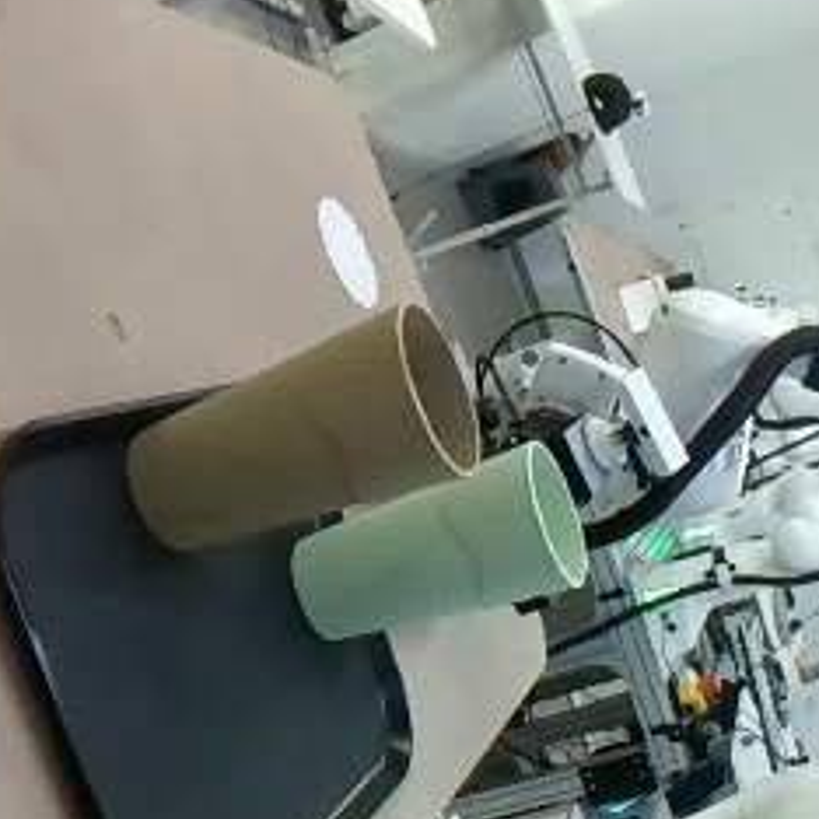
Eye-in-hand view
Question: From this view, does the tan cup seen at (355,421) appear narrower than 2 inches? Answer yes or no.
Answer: no

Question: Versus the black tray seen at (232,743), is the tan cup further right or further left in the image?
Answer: right

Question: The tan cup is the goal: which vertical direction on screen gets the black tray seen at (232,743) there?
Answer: up

